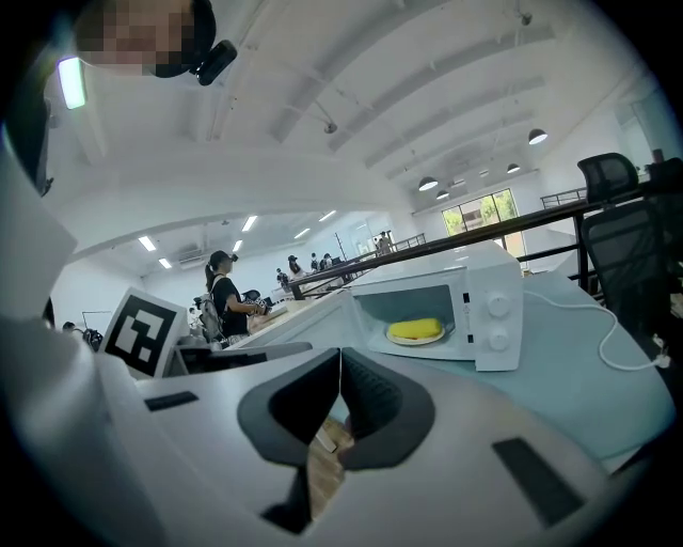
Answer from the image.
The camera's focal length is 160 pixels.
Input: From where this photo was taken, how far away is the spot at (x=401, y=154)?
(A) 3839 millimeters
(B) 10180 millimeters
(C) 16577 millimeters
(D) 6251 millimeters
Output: A
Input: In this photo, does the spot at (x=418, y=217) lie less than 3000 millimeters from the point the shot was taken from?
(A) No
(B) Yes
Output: A
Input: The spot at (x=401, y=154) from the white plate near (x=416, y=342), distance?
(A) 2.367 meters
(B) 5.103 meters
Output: B
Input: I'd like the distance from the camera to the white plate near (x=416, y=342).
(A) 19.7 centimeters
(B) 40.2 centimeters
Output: B
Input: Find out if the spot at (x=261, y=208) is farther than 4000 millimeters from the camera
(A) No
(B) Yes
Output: A
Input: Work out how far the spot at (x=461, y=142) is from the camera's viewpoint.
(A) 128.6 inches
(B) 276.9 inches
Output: A
